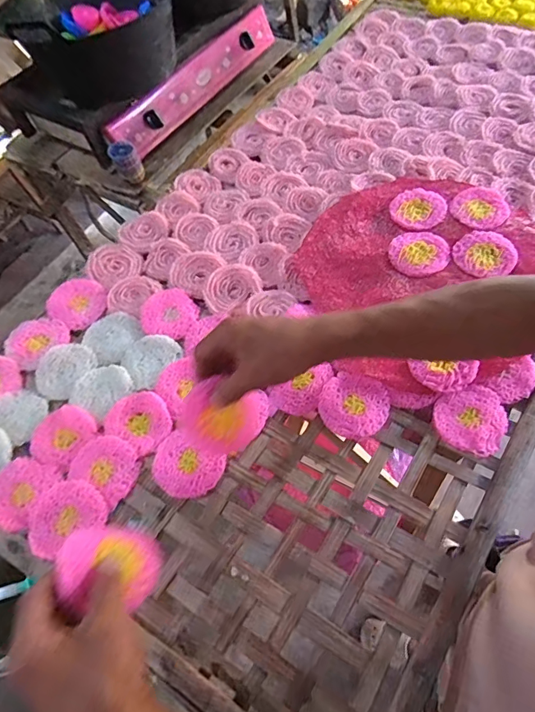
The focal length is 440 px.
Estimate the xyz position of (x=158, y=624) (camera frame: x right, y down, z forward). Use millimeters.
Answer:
(-98, 253, 427)

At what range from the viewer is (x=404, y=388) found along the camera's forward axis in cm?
48.3

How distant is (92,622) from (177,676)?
0.14 m

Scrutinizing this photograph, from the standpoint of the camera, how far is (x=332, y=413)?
48.8cm

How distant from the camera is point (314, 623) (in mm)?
398

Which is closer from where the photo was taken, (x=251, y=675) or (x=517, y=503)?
(x=251, y=675)

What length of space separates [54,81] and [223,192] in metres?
0.60

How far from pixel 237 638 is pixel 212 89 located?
1319 mm

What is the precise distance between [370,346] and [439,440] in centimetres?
16.2

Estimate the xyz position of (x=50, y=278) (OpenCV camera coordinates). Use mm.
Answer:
(-861, -312, 1949)

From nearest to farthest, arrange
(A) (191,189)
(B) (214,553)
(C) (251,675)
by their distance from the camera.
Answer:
(C) (251,675) < (B) (214,553) < (A) (191,189)

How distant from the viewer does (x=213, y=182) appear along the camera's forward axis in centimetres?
73.8

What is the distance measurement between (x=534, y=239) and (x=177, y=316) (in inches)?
18.68

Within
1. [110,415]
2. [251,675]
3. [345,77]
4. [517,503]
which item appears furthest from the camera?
[517,503]

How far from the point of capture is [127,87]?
1.09 m

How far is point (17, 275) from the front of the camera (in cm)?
205.2

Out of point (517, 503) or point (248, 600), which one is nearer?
point (248, 600)

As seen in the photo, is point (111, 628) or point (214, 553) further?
point (214, 553)

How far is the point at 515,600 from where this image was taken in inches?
13.94

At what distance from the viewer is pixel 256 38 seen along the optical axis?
1297 mm

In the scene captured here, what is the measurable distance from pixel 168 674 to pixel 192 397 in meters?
0.25

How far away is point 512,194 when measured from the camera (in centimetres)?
58.7

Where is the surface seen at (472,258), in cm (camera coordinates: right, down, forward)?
(26.7, -12.6, 53.7)
